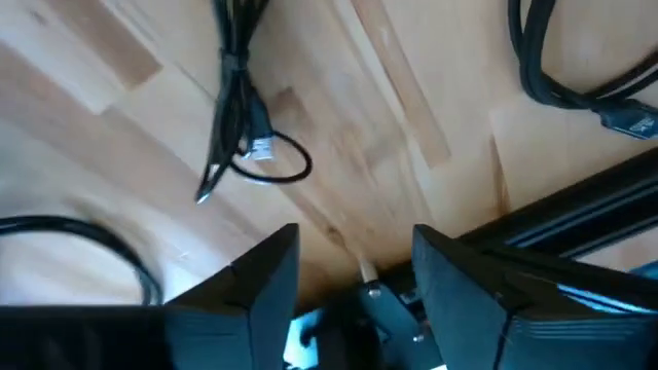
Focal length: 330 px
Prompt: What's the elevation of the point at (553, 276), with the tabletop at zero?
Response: 2.2 inches.

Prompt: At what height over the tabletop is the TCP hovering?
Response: 3.8 inches.

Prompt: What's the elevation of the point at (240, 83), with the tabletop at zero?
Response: 0.6 inches.

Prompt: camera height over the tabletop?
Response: 6.6 inches.

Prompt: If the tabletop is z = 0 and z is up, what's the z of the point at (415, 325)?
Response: 1.1 inches.

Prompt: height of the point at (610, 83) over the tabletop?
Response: 0.0 inches.

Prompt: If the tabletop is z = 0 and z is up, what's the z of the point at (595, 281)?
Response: 2.8 inches.

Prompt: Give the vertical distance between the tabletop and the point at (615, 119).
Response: 0.7 inches.

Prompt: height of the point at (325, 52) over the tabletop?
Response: 0.0 inches.

